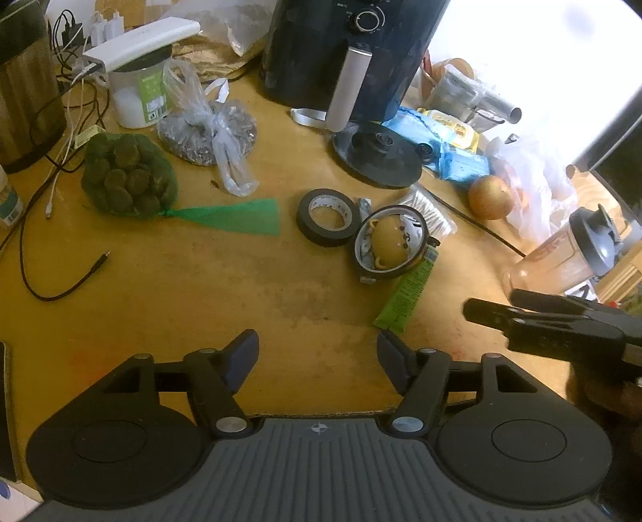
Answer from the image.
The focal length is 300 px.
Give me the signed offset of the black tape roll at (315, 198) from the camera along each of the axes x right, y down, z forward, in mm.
(-5, -76, 312)
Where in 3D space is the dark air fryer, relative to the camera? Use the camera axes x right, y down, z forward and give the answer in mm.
(22, -285, 312)
